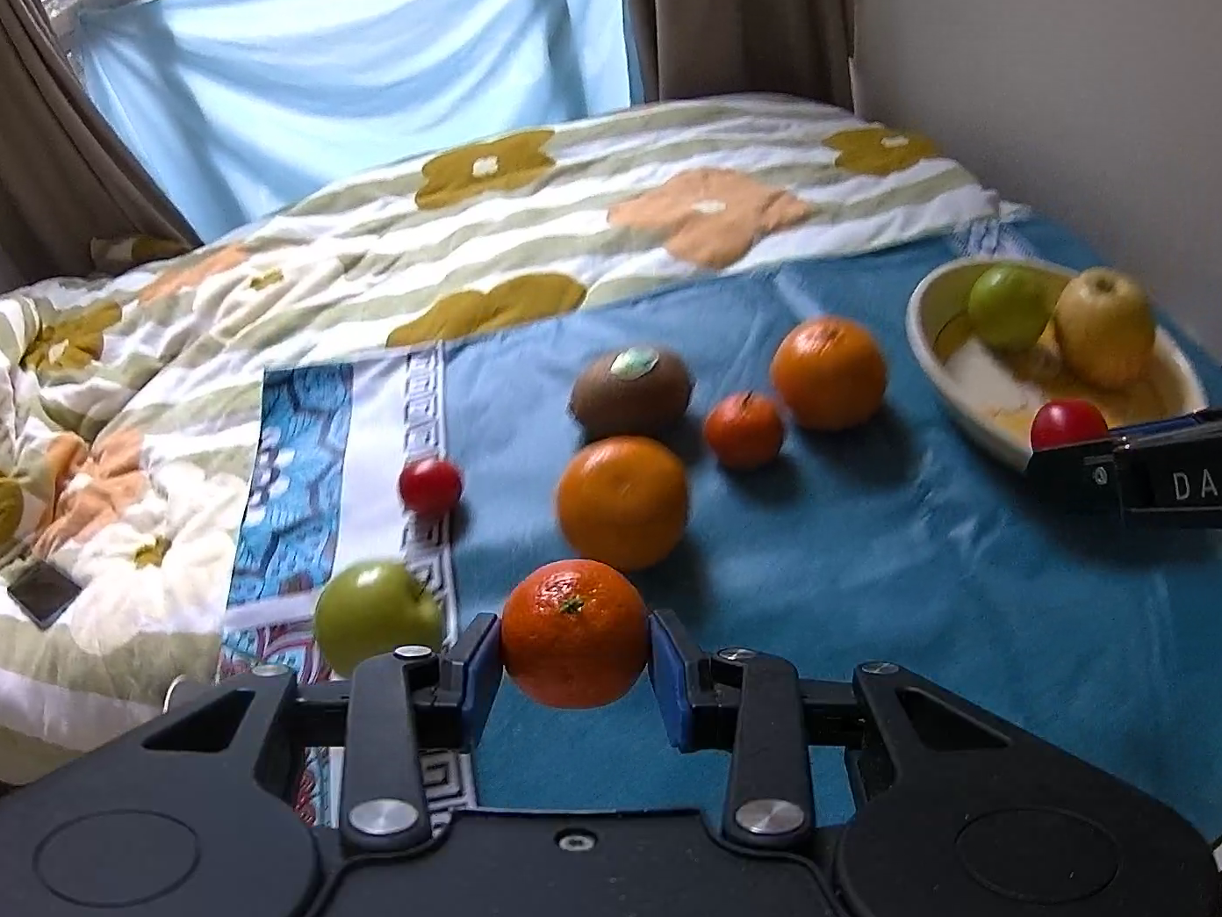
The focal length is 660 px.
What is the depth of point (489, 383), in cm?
40.6
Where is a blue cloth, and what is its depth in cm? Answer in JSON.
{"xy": [468, 19], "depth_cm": 127.4}
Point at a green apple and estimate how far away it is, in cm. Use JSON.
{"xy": [376, 610], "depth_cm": 24.7}
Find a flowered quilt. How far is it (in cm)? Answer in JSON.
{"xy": [88, 428], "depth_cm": 83.2}
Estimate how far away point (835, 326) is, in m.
0.314
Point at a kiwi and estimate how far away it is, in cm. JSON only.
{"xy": [639, 388], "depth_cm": 33.3}
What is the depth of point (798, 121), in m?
1.112
